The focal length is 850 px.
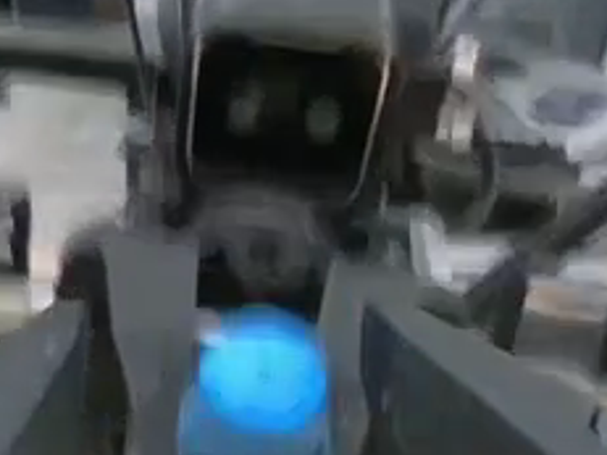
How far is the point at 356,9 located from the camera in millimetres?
200

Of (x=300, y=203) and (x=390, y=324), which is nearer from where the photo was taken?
(x=390, y=324)

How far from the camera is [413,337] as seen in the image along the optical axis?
0.315ft

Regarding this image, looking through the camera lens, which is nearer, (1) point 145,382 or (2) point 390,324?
(2) point 390,324

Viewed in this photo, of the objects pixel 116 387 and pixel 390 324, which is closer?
pixel 390 324

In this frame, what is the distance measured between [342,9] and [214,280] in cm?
7.0

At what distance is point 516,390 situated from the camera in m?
0.083

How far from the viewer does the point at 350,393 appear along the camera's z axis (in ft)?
0.547

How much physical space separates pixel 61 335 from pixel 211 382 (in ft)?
0.066

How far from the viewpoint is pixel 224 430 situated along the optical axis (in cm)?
10.1

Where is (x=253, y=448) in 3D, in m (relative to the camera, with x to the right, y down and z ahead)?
(-0.006, 0.026, 0.101)

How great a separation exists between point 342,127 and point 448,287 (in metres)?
0.045

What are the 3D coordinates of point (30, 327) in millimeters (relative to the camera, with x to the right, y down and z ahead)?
(-31, 11, 94)

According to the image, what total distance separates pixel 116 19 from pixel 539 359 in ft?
2.811

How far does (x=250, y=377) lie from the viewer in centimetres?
10.2

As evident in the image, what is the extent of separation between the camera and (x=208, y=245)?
202mm

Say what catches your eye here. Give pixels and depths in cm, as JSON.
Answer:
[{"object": "cap", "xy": [256, 377], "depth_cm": 10.2}]

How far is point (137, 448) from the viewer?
14.5cm
